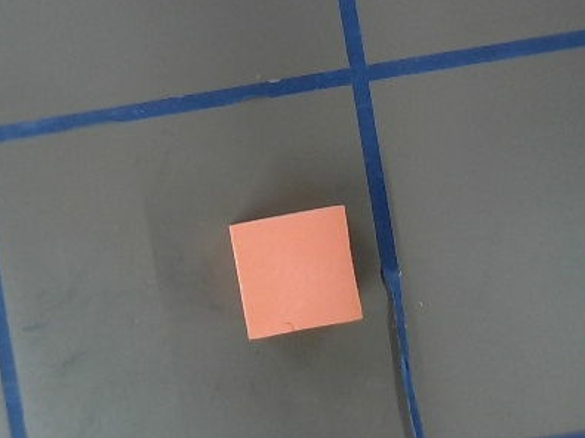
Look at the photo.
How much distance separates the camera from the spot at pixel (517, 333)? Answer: around 0.402m
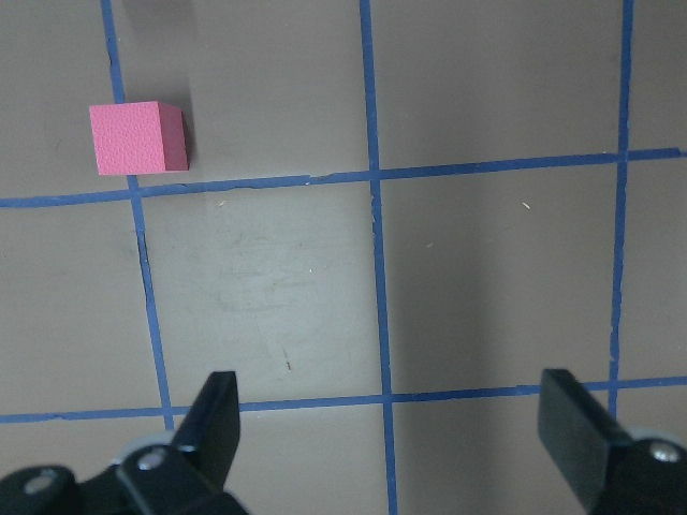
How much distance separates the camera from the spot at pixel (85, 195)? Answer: around 0.503m
